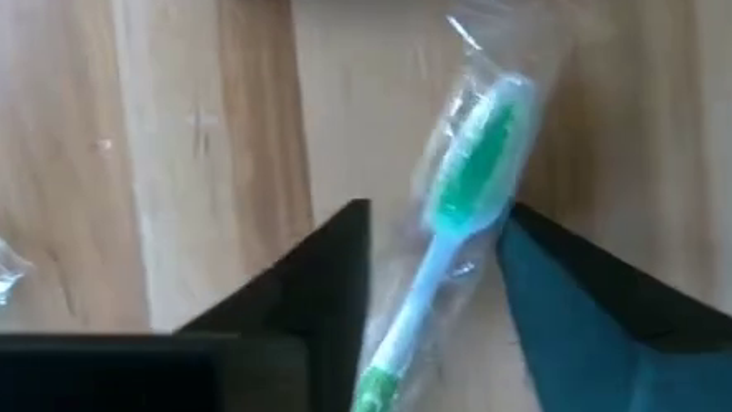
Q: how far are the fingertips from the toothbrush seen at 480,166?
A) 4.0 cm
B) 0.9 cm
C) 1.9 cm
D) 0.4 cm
C) 1.9 cm
